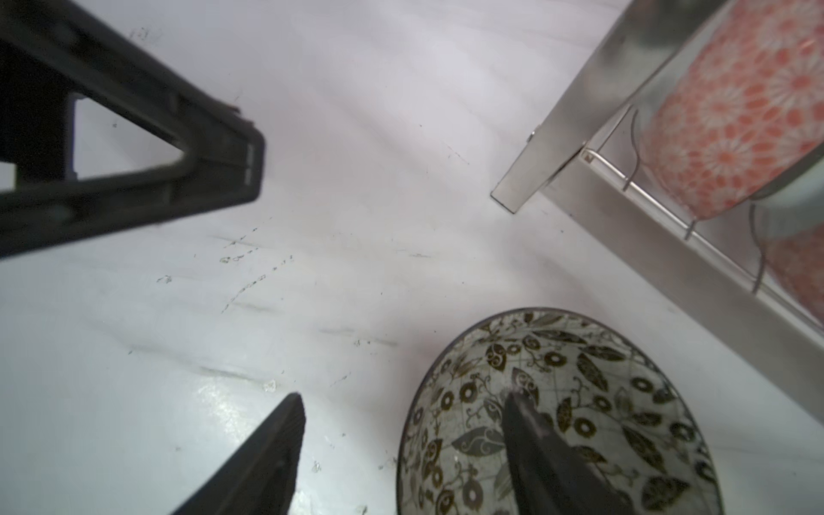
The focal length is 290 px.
TCP approach offset of the green-patterned bowl located at (596, 387): 3.1 cm
the green-patterned bowl located at (596, 387) lateral position vs fingertips: Right 9.5 cm
